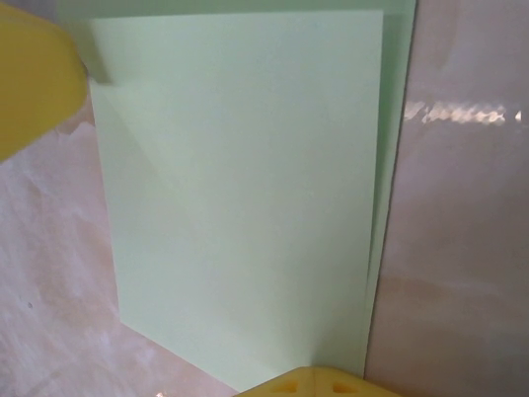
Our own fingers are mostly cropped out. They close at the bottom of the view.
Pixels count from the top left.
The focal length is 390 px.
Looking at the image, how far left or right of the fingertips is the paper located at <247, 178>? Reply in plain English. It's 1.6 centimetres to the left.
In the camera on the hand, the paper located at <247, 178> is how much up or down from the gripper center line? Reply in plain English. Go 4.7 centimetres up.
Along the approach axis, how far is the paper located at <247, 178> ahead of the jaws? Reply in plain English. Approximately 1.6 centimetres.
